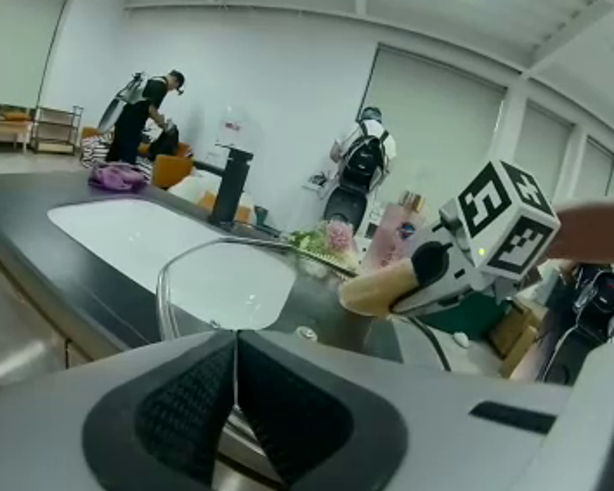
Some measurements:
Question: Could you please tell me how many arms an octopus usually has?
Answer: Eight arms

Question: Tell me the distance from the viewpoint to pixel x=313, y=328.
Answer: approx. 1.2 ft

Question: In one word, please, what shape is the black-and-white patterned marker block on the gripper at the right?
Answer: Cube

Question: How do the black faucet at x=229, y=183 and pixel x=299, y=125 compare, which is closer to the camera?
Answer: the black faucet at x=229, y=183

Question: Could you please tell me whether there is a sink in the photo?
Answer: Yes, there is

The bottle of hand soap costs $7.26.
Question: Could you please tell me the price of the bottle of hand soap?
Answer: $7.26

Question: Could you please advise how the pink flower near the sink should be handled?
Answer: Gently, by the stem

